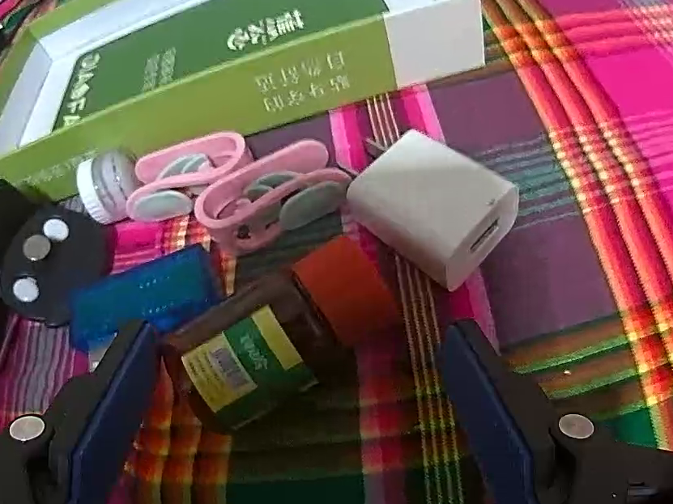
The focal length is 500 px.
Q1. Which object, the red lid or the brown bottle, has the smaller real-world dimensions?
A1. The red lid.

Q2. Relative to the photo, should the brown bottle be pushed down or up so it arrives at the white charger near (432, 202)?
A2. Up.

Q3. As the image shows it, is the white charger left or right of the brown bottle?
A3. Right.

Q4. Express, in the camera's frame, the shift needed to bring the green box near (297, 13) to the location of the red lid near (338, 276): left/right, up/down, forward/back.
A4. Right: 0.010 m / down: 0.113 m / back: 0.115 m.

